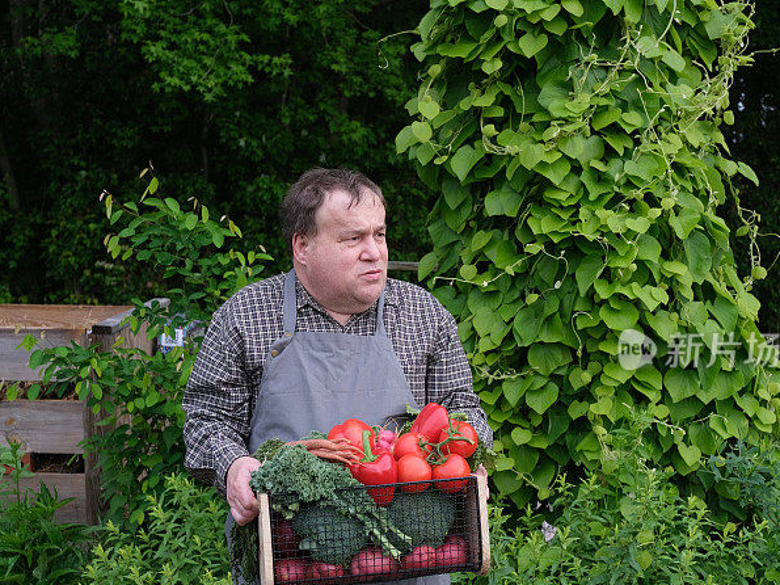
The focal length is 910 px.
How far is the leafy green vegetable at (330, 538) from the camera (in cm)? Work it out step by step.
Opposite edges: (293, 528), (365, 528)
True span ≈ 13.3 cm
Span in the image = 365 − 293 = 72 px
Depth = focal length × true span ÷ span in the image = 910 × 13.3 ÷ 72 = 168.1 cm
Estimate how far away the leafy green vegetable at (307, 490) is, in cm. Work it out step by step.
Opposite edges: (228, 540), (414, 541)
True span ≈ 34.4 cm
Span in the image = √((414 − 228)² + (541 − 540)²) = 186 px
Depth = focal length × true span ÷ span in the image = 910 × 34.4 ÷ 186 = 168.3 cm
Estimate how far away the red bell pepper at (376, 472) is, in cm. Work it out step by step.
Opposite edges: (364, 430), (386, 505)
True span ≈ 14.7 cm
Span in the image = √((386 − 364)² + (505 − 430)²) = 78 px
Depth = focal length × true span ÷ span in the image = 910 × 14.7 ÷ 78 = 171.5 cm
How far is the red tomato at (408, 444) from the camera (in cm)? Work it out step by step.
Opposite edges: (392, 452), (427, 452)
True span ≈ 6.8 cm
Span in the image = 427 − 392 = 35 px
Depth = focal length × true span ÷ span in the image = 910 × 6.8 ÷ 35 = 176.8 cm
